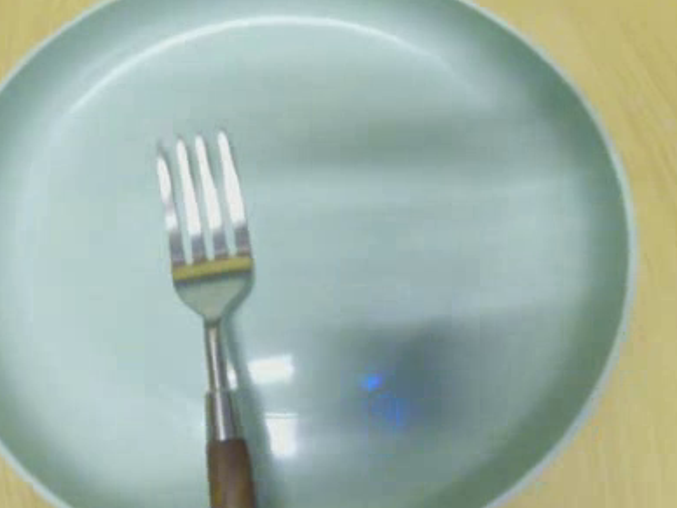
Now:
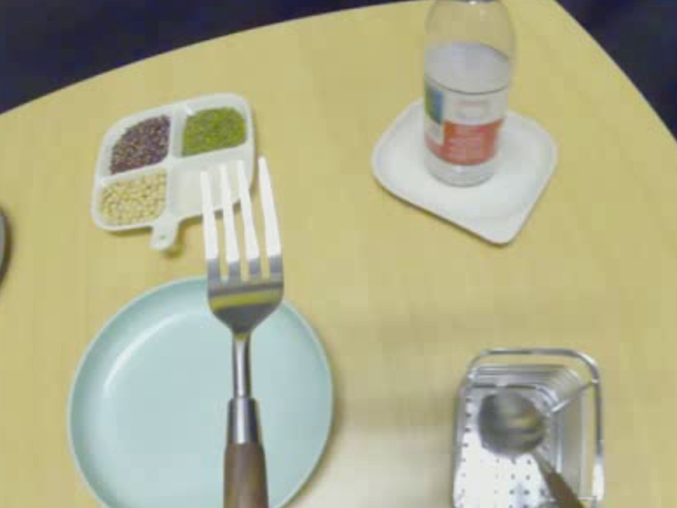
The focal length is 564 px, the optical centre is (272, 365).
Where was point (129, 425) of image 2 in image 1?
[87, 276]
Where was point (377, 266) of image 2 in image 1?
[571, 2]
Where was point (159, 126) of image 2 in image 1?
out of view
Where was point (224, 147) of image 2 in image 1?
out of view
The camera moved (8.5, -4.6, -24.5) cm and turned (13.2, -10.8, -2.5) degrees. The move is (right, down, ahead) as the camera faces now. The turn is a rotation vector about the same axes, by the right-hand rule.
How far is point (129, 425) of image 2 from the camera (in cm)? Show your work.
Same point in image 1: (87, 276)
Lens distortion: too large to triangulate
Depth ≈ 41.5 cm
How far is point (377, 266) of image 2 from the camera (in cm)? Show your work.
Same point in image 1: (571, 2)
Lens distortion: too large to triangulate
Depth ≈ 41.3 cm
